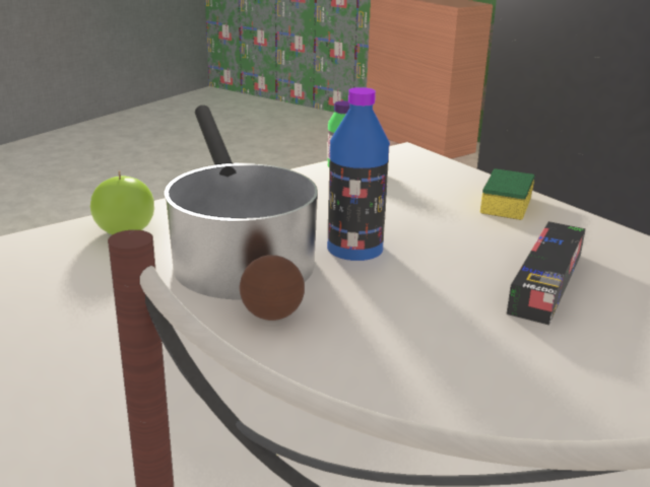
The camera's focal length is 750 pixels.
Give me the depth of the sponge at pixel x=507, y=194. I need it in cm. A rough figure will do. 101 cm.
Estimate depth: the pot at pixel x=237, y=195. I need it in cm. A rough figure will do. 93 cm.
If I'm looking through this camera, how far away is the bottle at pixel x=358, y=182 (cm)? A rough figure will do. 86 cm.
Is it more than 29 cm from the camera to pixel x=60, y=437? Return a boolean. True
Say the depth of the ball at pixel x=271, y=287. I need it in cm. A rough figure will do. 74 cm.
Pixel x=271, y=324 closer than pixel x=264, y=194? Return a boolean. True
